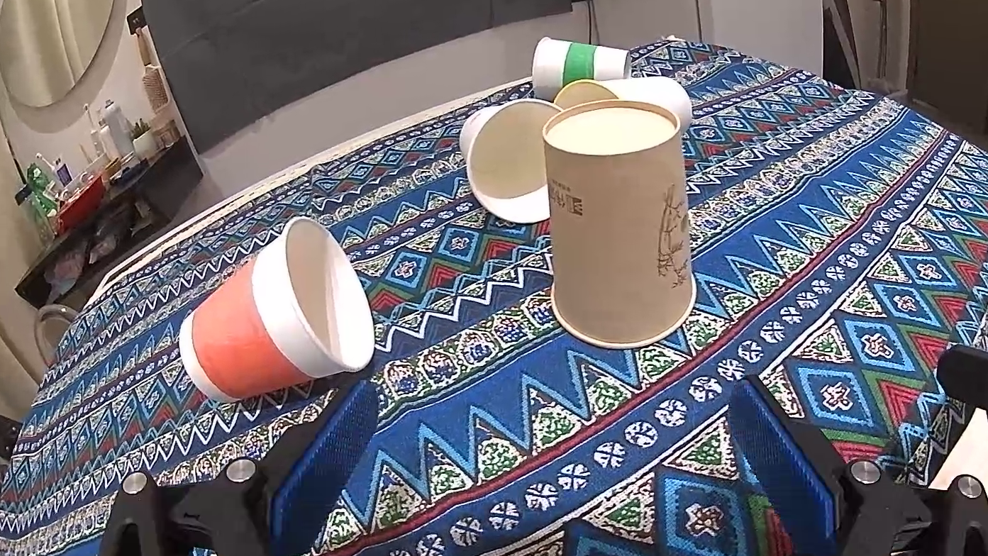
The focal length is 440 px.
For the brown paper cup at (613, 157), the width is 5.4 cm.
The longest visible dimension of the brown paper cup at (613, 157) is 10.4 cm.
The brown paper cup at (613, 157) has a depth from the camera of 13.8 cm.
